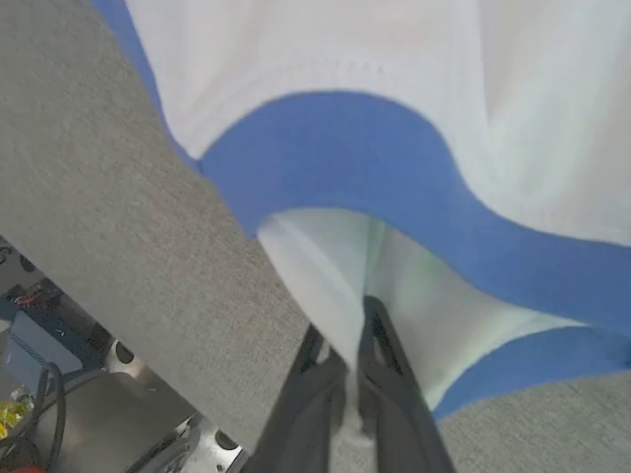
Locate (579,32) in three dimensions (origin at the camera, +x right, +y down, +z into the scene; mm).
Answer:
(58, -45, 95)

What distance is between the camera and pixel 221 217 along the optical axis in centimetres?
15.0

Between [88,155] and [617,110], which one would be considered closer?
[617,110]

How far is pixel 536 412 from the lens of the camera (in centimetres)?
11.8

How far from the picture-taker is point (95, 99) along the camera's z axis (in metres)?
0.15

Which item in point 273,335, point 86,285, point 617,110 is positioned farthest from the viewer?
point 86,285

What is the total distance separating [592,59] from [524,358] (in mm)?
70

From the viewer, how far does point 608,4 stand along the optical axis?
0.09 m

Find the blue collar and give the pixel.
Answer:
(386, 178)

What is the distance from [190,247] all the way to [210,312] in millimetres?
24

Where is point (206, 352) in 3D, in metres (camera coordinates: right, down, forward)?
(-0.041, 0.044, 0.164)

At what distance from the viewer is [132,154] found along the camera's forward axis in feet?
0.51

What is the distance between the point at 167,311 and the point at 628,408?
0.498 ft

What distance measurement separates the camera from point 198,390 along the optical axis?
6.78 inches

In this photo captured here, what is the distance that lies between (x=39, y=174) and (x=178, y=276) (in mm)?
69

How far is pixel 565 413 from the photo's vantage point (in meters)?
0.12

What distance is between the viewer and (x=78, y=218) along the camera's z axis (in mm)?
170
